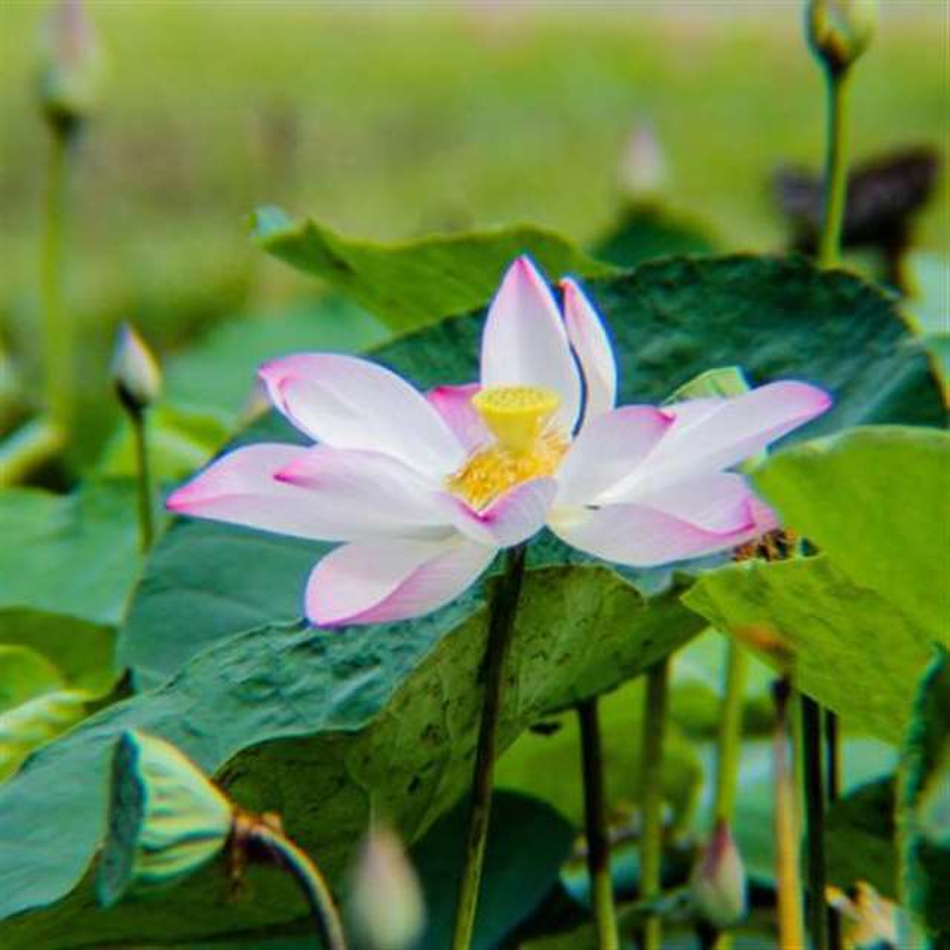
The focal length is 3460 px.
object length the lotus flower at x=493, y=462 (inches): 8.4
camera range to the pink-tipped petal at x=722, y=435 (inches): 43.6
the large lotus leaf at x=650, y=370 z distance from camera (inches): 55.4
